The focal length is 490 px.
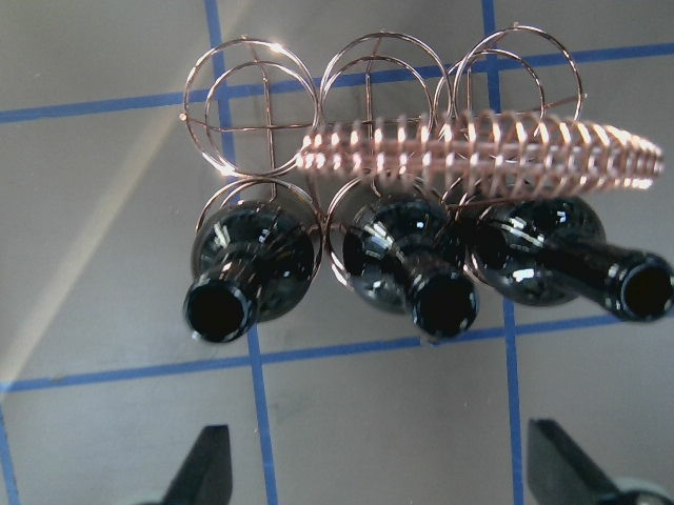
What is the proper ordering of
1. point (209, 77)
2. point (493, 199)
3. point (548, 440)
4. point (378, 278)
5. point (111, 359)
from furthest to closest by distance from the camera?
point (111, 359) → point (209, 77) → point (493, 199) → point (378, 278) → point (548, 440)

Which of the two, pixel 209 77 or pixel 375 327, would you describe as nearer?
pixel 209 77

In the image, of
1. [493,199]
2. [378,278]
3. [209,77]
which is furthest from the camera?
[209,77]

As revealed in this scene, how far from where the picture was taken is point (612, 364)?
18.17 inches

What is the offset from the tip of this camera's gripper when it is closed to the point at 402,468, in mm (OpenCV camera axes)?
(46, 151, 308)

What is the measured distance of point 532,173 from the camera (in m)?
0.120

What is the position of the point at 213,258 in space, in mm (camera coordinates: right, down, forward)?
(-71, 5, 267)

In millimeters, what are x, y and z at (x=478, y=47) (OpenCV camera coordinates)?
(107, -159, 384)

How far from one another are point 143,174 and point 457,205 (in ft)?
0.885

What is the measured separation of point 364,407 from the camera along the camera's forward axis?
45.9 cm

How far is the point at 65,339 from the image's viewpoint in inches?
17.37

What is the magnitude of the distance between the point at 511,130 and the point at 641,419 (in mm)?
472

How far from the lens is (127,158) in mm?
423

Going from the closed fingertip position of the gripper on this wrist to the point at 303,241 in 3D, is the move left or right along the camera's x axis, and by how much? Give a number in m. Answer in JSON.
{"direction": "left", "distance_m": 0.033}

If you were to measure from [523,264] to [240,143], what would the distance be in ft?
0.863

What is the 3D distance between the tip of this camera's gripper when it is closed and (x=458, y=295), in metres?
0.061

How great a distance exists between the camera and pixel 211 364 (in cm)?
44.9

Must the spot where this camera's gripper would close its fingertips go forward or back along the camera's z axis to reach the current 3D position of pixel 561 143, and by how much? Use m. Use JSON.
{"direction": "back", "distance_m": 0.042}

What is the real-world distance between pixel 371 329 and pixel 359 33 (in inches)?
10.33

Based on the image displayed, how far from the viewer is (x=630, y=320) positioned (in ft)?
0.650

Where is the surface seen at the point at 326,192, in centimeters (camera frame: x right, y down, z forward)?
(-1.5, -5.1, 43.1)

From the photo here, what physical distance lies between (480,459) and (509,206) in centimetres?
29.3

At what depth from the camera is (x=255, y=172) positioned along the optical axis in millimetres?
428

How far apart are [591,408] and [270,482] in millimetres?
316

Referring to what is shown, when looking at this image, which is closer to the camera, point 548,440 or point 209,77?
point 548,440

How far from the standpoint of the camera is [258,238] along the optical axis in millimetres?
263

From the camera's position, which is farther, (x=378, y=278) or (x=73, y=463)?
(x=73, y=463)
